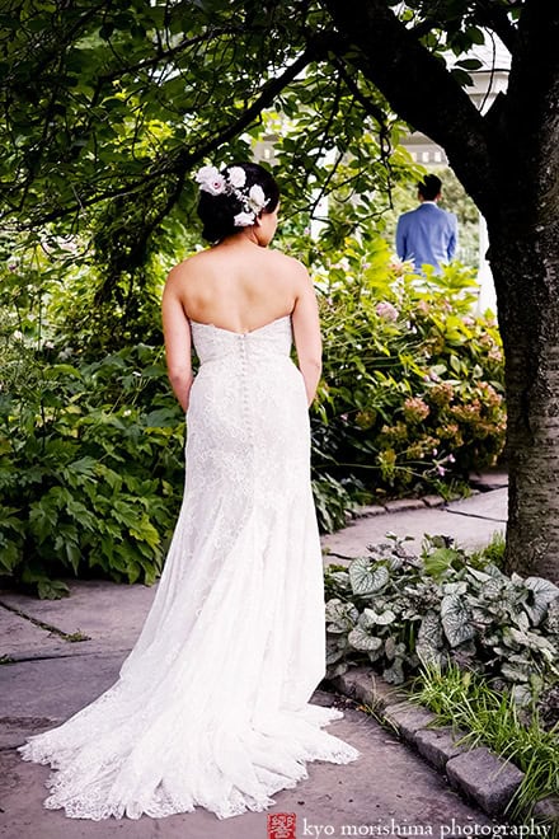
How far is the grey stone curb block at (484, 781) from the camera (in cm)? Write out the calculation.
Opposite edges: (449, 759), (511, 800)
Actual span ≈ 21.9 cm
Span in the image = √((511 - 449)² + (800 - 759)²) = 74 px
Focal length ≈ 1090 px
Depth = focal length · actual span / span in the image = 1090 · 21.9 / 74 = 322.6 cm
